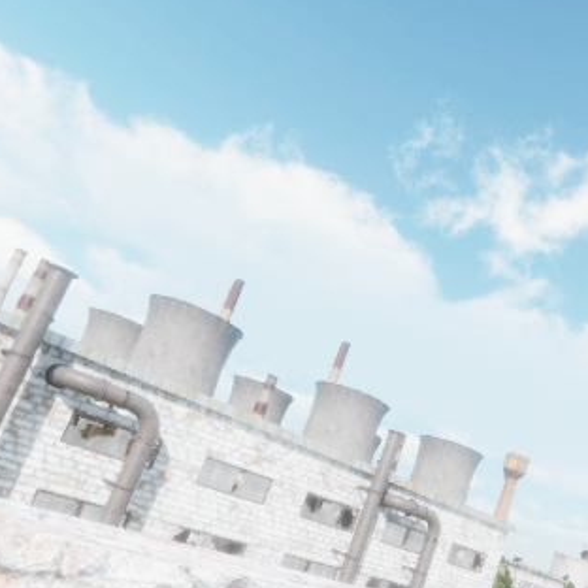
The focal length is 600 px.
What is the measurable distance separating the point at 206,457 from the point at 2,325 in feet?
24.1

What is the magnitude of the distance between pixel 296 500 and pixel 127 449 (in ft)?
33.4

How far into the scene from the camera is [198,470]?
21379 mm

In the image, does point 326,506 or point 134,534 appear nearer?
point 134,534

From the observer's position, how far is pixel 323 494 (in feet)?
77.8

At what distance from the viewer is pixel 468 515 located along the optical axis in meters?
27.7

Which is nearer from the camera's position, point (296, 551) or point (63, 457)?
point (63, 457)

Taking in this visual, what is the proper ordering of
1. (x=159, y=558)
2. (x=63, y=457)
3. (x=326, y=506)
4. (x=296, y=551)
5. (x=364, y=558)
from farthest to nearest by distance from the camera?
(x=326, y=506)
(x=364, y=558)
(x=296, y=551)
(x=63, y=457)
(x=159, y=558)

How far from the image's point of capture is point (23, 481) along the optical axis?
61.9ft

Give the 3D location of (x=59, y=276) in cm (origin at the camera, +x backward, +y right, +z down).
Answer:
(-1882, -628, -19)

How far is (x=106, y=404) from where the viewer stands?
66.4ft

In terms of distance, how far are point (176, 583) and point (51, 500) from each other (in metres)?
77.2

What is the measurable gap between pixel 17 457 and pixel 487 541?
21.5 m

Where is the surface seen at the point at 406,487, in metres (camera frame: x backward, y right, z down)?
(-25.52, 5.02, 8.77)

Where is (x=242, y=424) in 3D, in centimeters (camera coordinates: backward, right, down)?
(-2234, -176, 500)

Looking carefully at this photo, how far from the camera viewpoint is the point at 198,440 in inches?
847

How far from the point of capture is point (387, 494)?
24.7 metres

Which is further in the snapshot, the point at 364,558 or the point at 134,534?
the point at 364,558

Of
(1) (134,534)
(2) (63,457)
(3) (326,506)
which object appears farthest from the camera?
(3) (326,506)

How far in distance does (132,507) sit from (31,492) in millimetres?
2964

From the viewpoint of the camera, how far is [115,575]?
107 centimetres

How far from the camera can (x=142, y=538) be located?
52.2 inches

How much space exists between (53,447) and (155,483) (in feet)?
10.8
